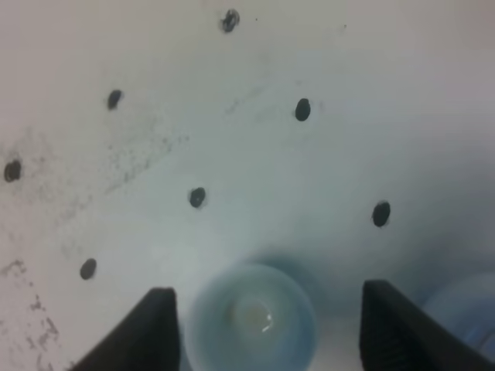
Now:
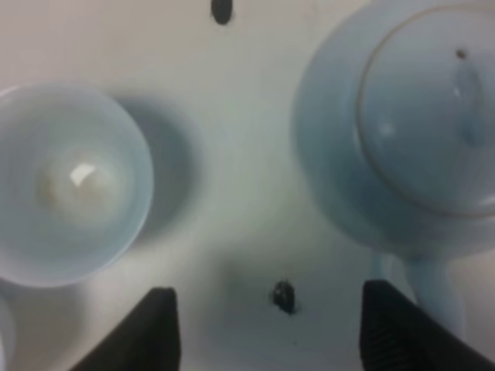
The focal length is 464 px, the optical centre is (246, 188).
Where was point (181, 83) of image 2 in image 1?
[337, 260]
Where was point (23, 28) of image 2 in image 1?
[243, 191]
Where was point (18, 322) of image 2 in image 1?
out of view
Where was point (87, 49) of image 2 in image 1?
[281, 217]
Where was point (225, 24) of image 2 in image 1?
[381, 228]
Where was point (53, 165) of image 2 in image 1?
[241, 297]
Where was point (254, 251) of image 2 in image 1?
out of view
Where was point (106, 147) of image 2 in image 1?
[280, 299]
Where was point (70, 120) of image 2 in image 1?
[267, 282]
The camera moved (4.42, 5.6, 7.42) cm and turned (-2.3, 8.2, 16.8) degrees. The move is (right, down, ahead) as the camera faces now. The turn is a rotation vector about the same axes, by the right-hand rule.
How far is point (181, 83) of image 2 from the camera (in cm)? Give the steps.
Same point in image 1: (337, 260)
Lens distortion: small
Without the rotation = (337, 260) rotated by (2.3, -8.2, -16.8) degrees = (284, 221)
Disparity in y = 221 − 83 = 138 px
Pixels from centre = 221 − 188 = 33 px
Depth = (focal length × move down − pixels from centre × move ahead) ÷ disparity = (464 × 5.6 − 33 × 7.42) ÷ 138 = (2598.4 − 244.86) ÷ 138 = 2353.54 ÷ 138 = 17.1 cm
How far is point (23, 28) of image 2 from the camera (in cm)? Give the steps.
Same point in image 1: (243, 191)
Lens distortion: small
Without the rotation = (243, 191) rotated by (2.3, -8.2, -16.8) degrees = (175, 183)
Disparity in y = 183 − 28 = 155 px
Pixels from centre = 183 − 188 = -5 px
Depth = (focal length × move down − pixels from centre × move ahead) ÷ disparity = (464 × 5.6 − (-5) × 7.42) ÷ 155 = (2598.4 − (-37.1)) ÷ 155 = 2635.5 ÷ 155 = 17.0 cm
